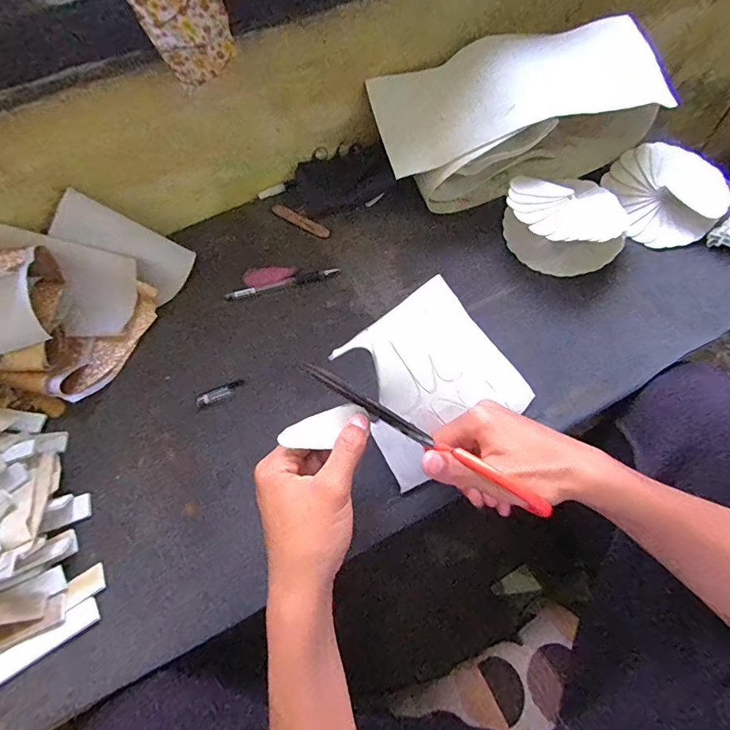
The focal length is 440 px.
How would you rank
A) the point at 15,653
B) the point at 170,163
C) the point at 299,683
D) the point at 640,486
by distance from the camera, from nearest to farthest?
the point at 299,683, the point at 640,486, the point at 15,653, the point at 170,163

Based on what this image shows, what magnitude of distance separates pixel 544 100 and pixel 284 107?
303 millimetres

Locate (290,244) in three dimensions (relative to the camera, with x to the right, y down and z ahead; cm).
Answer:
(-9.3, -15.2, 55.3)

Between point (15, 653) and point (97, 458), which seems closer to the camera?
point (15, 653)

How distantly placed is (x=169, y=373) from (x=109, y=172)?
9.15 inches

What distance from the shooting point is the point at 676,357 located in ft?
1.49

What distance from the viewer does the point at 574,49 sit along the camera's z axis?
19.69 inches

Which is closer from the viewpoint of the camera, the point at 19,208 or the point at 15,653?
the point at 15,653

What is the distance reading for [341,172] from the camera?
592 millimetres

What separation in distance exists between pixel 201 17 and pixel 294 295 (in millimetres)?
267

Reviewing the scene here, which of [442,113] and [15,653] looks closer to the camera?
[15,653]

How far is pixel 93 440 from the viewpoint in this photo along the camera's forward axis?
46.4 cm

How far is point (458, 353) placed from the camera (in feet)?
1.36

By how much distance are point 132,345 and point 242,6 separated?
0.37 m

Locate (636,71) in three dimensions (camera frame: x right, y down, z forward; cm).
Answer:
(32.0, -34.7, 49.6)

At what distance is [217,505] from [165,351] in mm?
185

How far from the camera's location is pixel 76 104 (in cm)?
43.1

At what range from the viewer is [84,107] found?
0.44 m

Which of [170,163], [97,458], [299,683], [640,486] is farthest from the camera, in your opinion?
[170,163]

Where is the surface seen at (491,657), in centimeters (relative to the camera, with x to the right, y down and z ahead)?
(15.2, 34.7, 54.0)

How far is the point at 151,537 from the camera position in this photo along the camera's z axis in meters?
0.42

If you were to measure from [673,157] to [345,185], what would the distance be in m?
0.41

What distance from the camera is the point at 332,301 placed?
514 mm
